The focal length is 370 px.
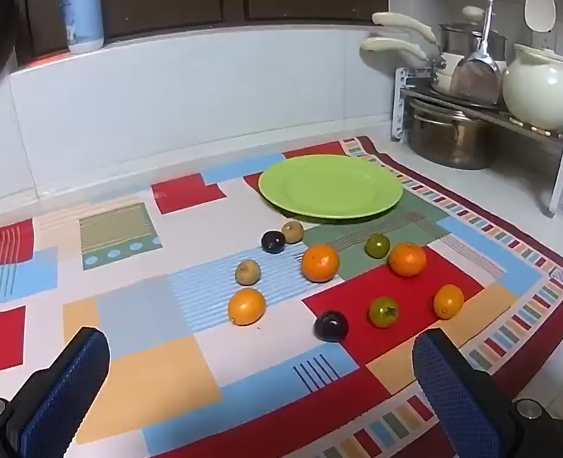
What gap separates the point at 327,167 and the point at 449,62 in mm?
323

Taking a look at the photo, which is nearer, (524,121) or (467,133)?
(524,121)

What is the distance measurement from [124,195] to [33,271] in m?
0.203

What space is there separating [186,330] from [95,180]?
1.126ft

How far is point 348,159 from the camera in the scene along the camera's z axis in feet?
2.111

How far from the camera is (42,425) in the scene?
0.061m

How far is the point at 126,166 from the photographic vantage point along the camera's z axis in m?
0.562

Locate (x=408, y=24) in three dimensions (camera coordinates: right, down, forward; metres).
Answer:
(0.244, -0.382, 0.589)

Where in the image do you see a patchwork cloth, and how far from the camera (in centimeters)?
(169, 377), 28.9 centimeters

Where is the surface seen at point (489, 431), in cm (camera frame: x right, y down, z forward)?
(4.5, 4.3, 6.1)

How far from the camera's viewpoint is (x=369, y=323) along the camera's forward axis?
34.2 cm

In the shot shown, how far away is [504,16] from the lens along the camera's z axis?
1.994 feet

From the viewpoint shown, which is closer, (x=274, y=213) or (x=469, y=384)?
(x=469, y=384)

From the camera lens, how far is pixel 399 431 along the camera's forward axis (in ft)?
0.790

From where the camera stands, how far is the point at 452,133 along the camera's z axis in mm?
633

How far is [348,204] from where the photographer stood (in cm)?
53.7

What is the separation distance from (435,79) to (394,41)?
112mm

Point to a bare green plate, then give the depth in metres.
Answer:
[330, 186], 0.586 metres
